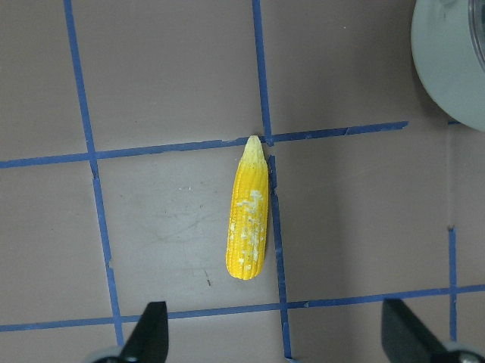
(1) What's the horizontal offset of the pot at pixel (454, 60) from the tool tip in this view, in inches? Reply in plain English.
Solution: For the pot at pixel (454, 60): 7.9 in right.
(2) Is the pot at pixel (454, 60) higher or lower than the gripper's aim point in the wrist camera, and by what distance, in inches? Reply in plain English.
Solution: Shift 6.4 in up to line up.
(3) How far must I push the gripper forward so the fingertips line up with the pot at pixel (454, 60), in inches? Reply in plain English.
Solution: 8.4 in ahead.
